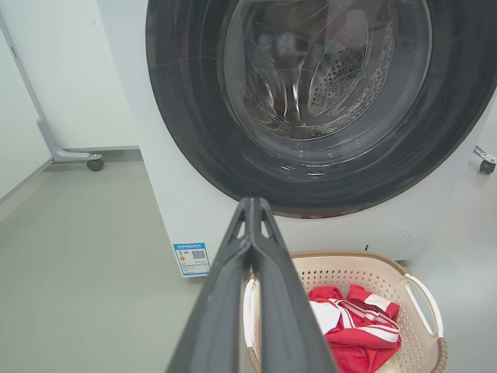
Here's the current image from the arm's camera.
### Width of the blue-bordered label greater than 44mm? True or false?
True

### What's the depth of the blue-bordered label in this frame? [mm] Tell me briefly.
The camera sees the blue-bordered label at a depth of 584mm.

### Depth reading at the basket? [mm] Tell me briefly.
From where the picture was taken, the basket is about 524mm away.

